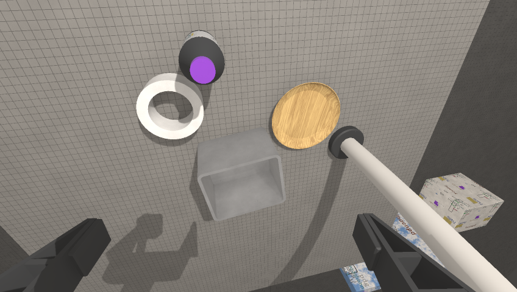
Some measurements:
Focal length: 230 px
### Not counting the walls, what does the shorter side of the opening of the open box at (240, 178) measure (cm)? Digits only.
12

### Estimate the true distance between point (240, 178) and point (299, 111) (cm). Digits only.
22

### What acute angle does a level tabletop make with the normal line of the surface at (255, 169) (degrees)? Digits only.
90

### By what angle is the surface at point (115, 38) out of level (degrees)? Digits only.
0

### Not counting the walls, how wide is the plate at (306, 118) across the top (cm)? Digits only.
16

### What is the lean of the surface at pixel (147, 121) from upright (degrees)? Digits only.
89

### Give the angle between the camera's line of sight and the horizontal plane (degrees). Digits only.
56

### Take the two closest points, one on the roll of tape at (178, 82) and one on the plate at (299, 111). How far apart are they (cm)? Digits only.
14

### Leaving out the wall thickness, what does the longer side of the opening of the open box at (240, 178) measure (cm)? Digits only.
15

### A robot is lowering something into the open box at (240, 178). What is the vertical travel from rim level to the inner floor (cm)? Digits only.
11

